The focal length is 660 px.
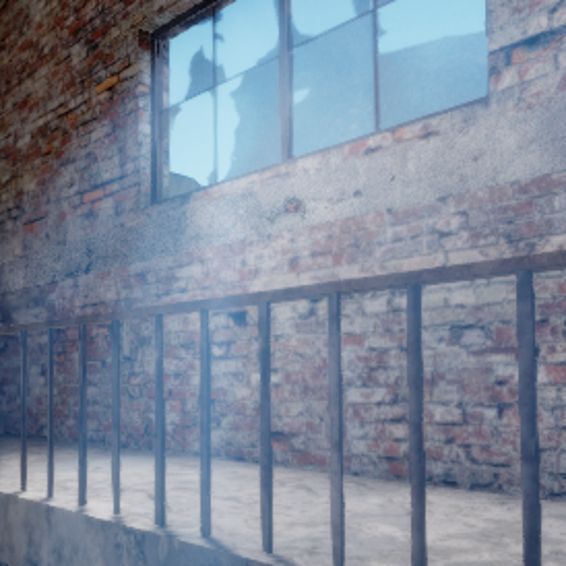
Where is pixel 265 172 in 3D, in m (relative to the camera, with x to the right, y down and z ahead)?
(-0.14, -0.65, 4.18)

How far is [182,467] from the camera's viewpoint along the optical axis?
3.78m

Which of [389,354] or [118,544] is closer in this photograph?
[118,544]

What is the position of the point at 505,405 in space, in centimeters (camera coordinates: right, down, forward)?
(96, 57, 311)

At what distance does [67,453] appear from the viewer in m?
4.44

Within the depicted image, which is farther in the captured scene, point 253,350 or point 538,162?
point 253,350

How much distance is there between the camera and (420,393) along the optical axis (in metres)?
1.70

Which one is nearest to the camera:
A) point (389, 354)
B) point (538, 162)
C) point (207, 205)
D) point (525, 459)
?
point (525, 459)

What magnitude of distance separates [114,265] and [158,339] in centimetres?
289

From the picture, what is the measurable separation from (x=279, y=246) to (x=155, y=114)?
5.87ft

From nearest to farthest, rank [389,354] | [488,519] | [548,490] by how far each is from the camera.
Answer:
[488,519] → [548,490] → [389,354]

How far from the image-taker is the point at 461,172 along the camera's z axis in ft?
11.1

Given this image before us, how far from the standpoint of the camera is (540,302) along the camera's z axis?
3078 mm

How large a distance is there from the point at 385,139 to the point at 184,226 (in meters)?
1.57

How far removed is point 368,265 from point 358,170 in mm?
524

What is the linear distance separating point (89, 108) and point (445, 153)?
10.7ft

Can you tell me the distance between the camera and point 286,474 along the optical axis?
360cm

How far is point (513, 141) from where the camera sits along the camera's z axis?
324 cm

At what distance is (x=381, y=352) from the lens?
3.53 m

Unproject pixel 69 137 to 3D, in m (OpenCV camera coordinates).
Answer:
(-1.89, -1.25, 5.69)

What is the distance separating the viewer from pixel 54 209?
575cm

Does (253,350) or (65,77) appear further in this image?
(65,77)

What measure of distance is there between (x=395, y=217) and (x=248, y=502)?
1.66 meters
